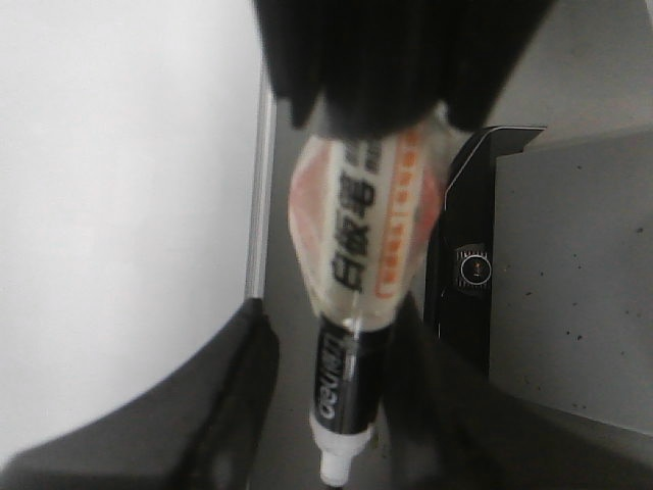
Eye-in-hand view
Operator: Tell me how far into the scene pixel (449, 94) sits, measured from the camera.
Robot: Approx. 2.8 in
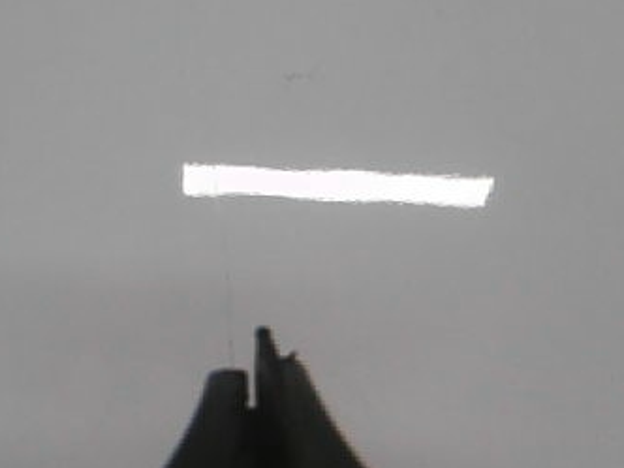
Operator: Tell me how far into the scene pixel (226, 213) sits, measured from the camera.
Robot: Approx. 12.3 in
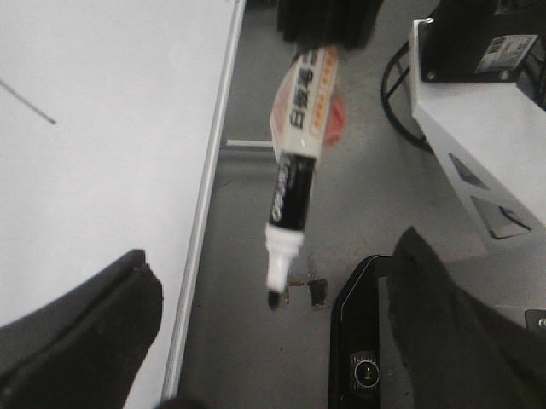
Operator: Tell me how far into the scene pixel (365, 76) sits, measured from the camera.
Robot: Approx. 56.3 in
